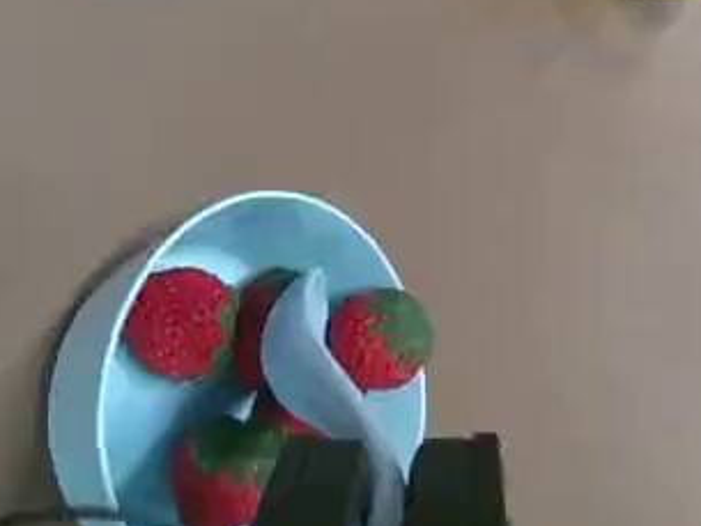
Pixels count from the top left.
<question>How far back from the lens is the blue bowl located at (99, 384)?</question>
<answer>It's roughly 22.5 centimeters from the lens.</answer>
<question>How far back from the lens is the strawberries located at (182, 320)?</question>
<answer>It's roughly 25.6 centimeters from the lens.</answer>
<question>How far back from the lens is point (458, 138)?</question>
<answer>It's roughly 38.0 centimeters from the lens.</answer>
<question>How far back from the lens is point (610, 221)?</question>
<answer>It's roughly 46.0 centimeters from the lens.</answer>
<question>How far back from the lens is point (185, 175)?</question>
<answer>It's roughly 29.2 centimeters from the lens.</answer>
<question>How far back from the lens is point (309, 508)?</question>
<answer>It's roughly 12.7 centimeters from the lens.</answer>
